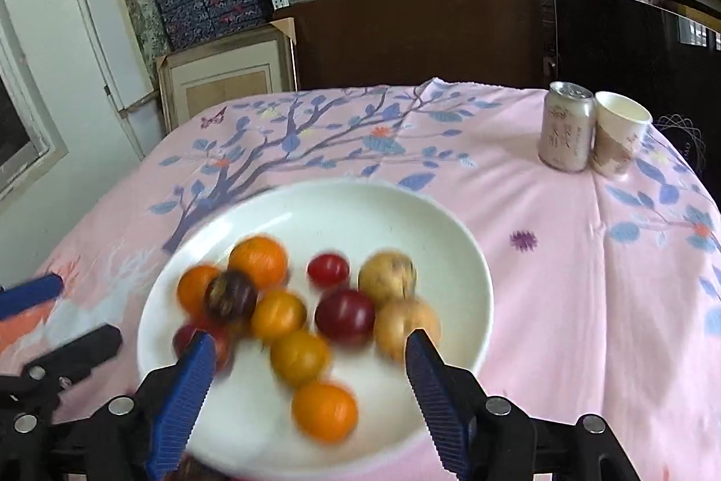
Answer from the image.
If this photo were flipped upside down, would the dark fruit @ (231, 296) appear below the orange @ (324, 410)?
yes

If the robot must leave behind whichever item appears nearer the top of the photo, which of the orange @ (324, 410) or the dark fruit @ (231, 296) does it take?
the orange

